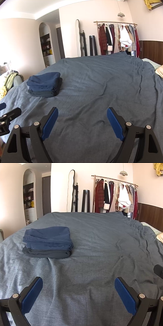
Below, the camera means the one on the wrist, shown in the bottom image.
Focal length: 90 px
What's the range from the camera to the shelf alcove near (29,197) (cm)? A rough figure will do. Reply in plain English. The camera sees the shelf alcove near (29,197) at a depth of 295 cm.
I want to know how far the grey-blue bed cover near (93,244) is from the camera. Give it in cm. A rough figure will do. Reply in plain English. The estimated depth of the grey-blue bed cover near (93,244) from the camera is 54 cm.
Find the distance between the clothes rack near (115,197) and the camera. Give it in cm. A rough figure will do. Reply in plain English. The estimated depth of the clothes rack near (115,197) from the camera is 149 cm.
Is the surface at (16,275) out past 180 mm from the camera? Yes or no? Yes
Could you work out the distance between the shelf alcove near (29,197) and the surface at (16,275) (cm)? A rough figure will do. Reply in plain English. As the crow flies, the shelf alcove near (29,197) to the surface at (16,275) is 402 cm.
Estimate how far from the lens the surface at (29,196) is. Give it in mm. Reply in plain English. Relative to the camera, the surface at (29,196) sits at a depth of 2918 mm.
